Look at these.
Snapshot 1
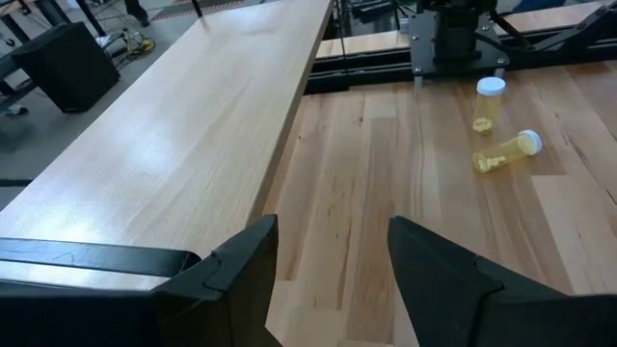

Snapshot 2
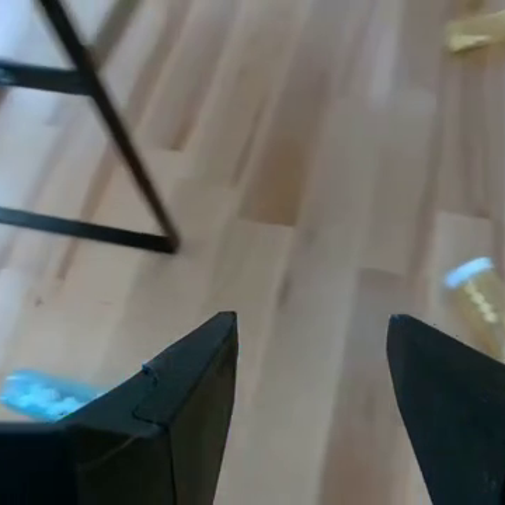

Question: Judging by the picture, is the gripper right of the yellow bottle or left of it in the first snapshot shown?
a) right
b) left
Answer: b)

